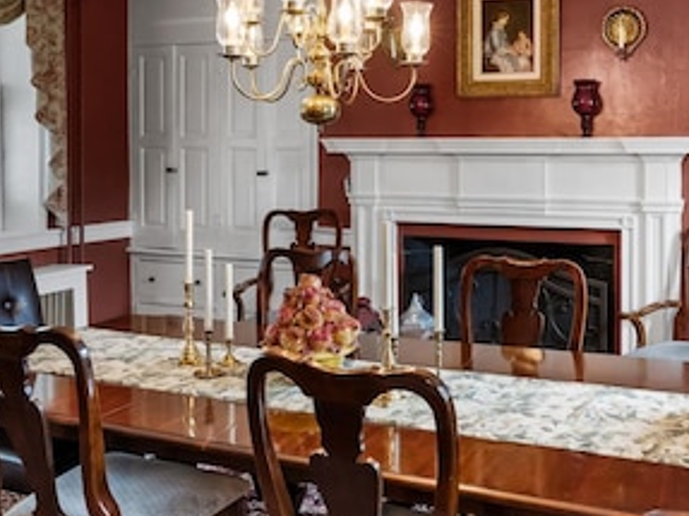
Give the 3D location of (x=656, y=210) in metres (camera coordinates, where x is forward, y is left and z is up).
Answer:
(4.02, -1.48, 0.22)

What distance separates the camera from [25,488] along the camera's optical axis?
2.79 metres

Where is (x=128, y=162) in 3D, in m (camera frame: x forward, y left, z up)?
(5.56, 1.31, 0.60)

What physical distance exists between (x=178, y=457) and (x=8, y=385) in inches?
16.2

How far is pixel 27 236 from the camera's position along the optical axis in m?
4.85

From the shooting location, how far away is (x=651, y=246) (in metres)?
4.06

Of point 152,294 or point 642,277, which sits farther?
point 152,294

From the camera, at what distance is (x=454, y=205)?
4535mm

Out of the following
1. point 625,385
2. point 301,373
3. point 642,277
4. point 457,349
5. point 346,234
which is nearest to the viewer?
point 301,373

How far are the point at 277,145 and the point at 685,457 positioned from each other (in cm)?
373

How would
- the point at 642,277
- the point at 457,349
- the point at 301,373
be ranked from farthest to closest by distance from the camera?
the point at 642,277, the point at 457,349, the point at 301,373

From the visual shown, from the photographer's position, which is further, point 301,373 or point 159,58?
point 159,58

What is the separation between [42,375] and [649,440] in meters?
1.69

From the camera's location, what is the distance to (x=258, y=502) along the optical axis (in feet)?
11.3

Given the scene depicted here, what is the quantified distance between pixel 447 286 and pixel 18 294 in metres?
2.34

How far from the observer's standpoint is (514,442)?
1.94 metres

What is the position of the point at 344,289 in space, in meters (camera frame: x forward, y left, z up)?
(3.76, -0.01, -0.12)

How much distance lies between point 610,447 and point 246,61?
1464 millimetres

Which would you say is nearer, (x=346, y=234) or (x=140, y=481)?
(x=140, y=481)

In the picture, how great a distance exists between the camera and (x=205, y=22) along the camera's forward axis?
5220mm

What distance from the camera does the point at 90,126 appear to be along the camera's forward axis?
5224 mm

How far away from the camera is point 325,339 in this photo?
2.25 meters

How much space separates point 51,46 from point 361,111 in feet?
5.39
